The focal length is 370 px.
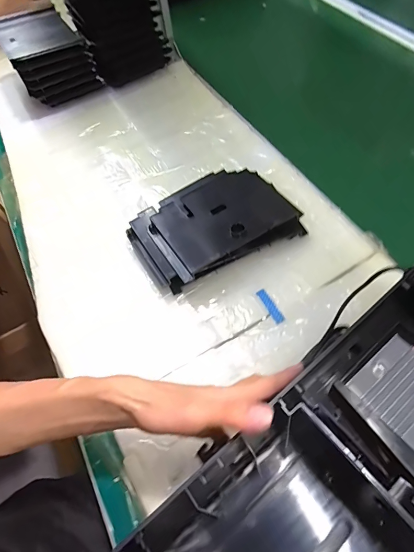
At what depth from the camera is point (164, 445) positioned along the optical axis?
0.403 metres

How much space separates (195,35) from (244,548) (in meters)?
1.046

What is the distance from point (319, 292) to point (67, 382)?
0.302 metres

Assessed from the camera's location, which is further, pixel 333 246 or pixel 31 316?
pixel 31 316

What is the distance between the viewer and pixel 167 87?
0.713 metres

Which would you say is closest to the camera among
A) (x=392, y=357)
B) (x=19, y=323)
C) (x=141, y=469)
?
(x=392, y=357)

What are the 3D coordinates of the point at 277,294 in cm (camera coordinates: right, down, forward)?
(9.0, 2.2, 46.4)

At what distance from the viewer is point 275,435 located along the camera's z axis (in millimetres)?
371

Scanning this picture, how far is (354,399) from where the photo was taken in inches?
11.25

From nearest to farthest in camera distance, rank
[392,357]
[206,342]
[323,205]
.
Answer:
[392,357] → [206,342] → [323,205]

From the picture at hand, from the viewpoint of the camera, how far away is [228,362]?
0.435 m

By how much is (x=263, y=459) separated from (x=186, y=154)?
475 millimetres

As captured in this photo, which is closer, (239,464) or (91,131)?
(239,464)

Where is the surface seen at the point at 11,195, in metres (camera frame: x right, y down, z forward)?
(-0.333, -0.139, 0.635)

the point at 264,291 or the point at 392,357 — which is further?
the point at 264,291

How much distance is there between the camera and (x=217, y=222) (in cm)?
47.6

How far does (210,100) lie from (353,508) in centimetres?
63.8

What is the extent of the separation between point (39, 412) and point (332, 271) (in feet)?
1.176

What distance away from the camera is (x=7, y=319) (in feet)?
2.700

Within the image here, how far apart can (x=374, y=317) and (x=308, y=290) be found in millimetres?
129

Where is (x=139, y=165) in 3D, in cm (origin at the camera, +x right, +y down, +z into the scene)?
(-11.4, -18.9, 62.2)

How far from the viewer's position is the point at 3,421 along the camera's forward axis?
0.321 metres

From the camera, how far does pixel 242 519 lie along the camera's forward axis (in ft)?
1.131
